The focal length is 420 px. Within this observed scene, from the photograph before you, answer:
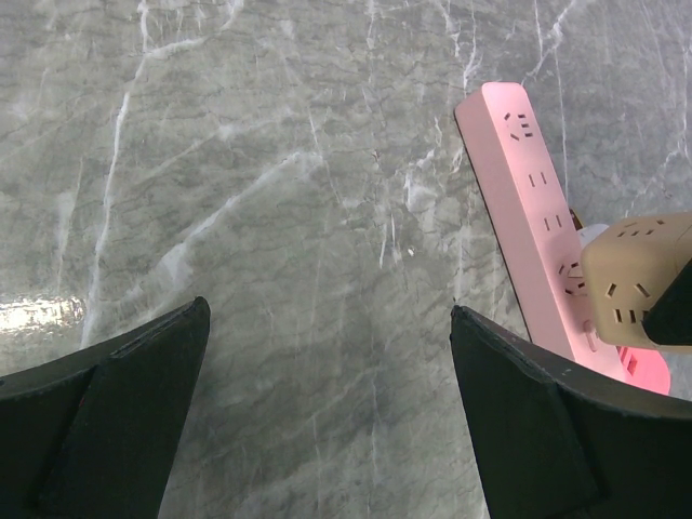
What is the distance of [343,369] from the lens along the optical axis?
0.196 m

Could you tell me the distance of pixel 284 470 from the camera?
17.3 centimetres

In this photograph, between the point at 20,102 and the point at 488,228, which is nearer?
the point at 20,102

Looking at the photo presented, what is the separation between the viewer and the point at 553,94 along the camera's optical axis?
0.340 m

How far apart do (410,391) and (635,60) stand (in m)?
0.448

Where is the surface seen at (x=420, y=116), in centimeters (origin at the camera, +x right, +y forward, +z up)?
(4.6, 25.8, 8.9)

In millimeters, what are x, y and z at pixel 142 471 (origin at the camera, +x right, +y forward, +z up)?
(-50, 103, -52)

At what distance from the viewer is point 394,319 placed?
0.708 feet

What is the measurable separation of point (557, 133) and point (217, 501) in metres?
0.336

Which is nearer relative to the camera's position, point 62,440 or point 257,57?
point 62,440

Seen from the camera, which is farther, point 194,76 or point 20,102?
point 194,76

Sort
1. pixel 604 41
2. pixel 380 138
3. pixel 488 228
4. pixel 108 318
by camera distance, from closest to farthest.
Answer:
pixel 108 318, pixel 380 138, pixel 488 228, pixel 604 41

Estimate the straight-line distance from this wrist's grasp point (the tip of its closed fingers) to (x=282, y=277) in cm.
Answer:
4.8

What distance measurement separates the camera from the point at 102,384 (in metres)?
0.086

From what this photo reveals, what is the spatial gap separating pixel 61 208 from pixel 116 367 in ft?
0.306

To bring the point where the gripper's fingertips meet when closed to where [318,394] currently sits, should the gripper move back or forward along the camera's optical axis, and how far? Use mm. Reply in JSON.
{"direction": "forward", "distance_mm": 38}

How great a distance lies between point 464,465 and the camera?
218mm

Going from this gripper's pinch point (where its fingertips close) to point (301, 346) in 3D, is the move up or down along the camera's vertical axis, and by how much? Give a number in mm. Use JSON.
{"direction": "down", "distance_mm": 20}

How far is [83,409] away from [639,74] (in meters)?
0.549

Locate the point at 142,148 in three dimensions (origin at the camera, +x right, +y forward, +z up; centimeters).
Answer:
(-8.3, 17.3, 4.7)

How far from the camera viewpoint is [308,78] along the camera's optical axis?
222 mm

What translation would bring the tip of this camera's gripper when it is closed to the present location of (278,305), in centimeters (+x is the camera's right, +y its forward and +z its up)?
(-2.3, 3.8, -0.1)

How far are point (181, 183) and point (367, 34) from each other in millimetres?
151

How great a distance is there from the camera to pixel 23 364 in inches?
5.46

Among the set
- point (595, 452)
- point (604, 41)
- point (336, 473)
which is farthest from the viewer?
point (604, 41)

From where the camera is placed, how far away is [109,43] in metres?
0.175
